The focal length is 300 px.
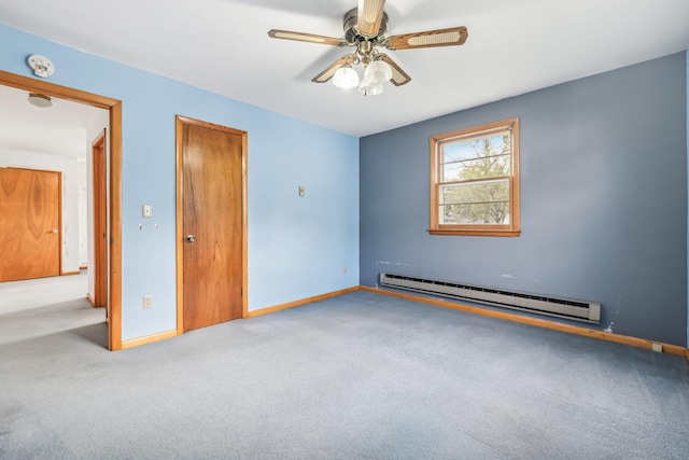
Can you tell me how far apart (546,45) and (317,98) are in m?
2.15

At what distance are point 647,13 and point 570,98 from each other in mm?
1025

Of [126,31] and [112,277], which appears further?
[112,277]

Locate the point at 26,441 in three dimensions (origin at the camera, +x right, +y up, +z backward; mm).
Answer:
(-1606, -1065, -1509)

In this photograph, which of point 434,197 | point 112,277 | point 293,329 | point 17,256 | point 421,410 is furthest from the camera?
point 17,256

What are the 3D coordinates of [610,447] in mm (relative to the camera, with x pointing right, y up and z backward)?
(1310, -1069, -1469)

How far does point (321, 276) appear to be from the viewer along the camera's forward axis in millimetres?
4434

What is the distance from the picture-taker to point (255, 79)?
291 cm

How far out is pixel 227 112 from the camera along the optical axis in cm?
335

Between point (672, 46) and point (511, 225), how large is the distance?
1.89m

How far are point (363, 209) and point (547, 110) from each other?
8.96 feet

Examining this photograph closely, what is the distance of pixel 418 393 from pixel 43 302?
514 centimetres

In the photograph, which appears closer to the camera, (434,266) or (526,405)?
(526,405)

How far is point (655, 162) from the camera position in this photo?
2590 mm

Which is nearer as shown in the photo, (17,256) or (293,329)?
(293,329)

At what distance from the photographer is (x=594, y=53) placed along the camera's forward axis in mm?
2488

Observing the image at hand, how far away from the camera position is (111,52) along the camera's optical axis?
2.46m

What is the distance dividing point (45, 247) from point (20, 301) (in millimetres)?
2279

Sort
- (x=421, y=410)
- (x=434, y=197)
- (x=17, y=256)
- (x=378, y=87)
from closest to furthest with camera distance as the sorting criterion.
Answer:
(x=421, y=410)
(x=378, y=87)
(x=434, y=197)
(x=17, y=256)

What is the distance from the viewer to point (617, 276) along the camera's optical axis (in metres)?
2.77

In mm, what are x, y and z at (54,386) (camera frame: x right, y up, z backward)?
(-1961, -1055, -2020)

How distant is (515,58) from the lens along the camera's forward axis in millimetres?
2557

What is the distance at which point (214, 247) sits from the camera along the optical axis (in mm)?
3262
